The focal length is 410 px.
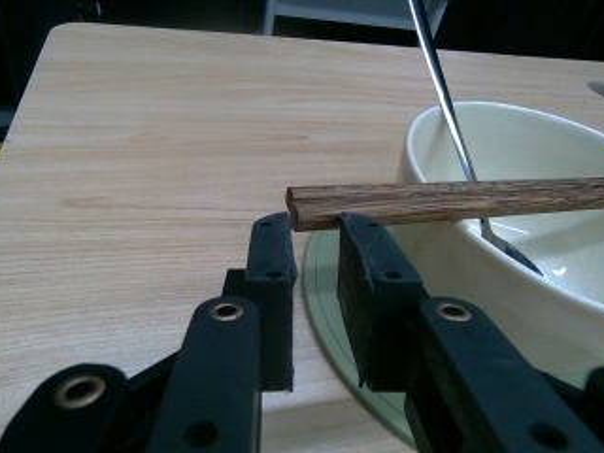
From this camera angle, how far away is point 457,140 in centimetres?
17.9

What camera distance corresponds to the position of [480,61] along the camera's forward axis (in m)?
0.46

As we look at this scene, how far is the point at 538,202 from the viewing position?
0.13 meters

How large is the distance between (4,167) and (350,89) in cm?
25.3

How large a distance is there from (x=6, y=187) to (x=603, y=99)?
0.53 metres

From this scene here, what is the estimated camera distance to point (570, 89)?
44.4 cm

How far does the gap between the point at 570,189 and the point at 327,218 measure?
8.7cm

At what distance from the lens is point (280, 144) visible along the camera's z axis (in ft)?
0.87

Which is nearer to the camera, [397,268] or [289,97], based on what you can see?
[397,268]

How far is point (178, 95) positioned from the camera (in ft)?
0.93

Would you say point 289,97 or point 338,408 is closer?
point 338,408

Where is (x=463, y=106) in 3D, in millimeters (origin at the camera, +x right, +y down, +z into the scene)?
(72, -54, 189)

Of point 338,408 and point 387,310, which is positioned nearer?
point 387,310

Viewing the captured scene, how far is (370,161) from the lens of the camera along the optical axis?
0.27 m

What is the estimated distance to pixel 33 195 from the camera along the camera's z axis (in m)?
0.19

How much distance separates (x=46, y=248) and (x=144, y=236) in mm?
41

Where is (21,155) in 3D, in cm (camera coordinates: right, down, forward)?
(-15.0, -3.8, 20.8)

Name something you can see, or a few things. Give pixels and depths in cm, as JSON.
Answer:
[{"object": "chopstick", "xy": [486, 199], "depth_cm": 11.9}, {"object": "cream bowl", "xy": [535, 284], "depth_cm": 11.5}]
